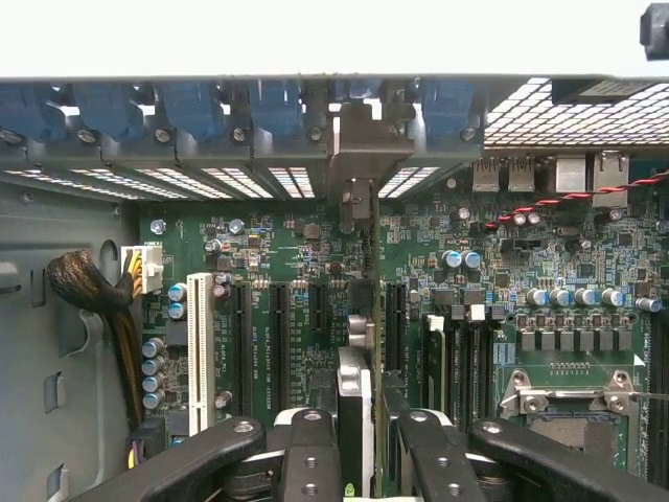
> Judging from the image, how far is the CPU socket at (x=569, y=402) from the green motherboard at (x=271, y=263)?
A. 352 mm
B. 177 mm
B.
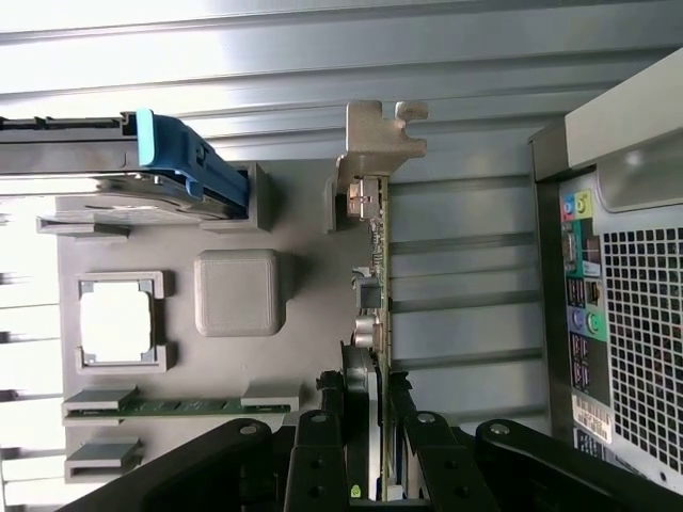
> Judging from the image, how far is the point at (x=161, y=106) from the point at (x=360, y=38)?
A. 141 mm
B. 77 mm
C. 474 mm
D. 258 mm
A.
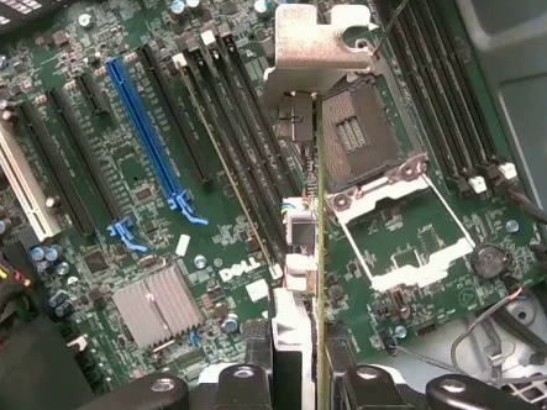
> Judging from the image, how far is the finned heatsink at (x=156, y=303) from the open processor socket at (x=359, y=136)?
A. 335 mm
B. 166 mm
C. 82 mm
B.
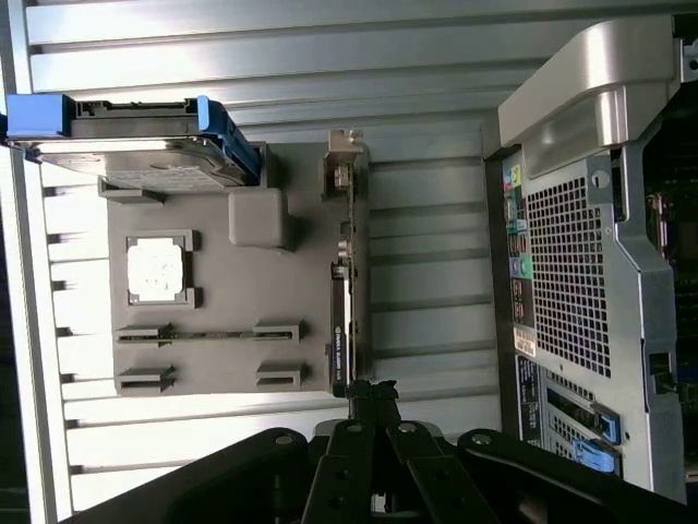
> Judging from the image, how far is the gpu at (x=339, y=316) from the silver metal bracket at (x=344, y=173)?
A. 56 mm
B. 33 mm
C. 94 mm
C.
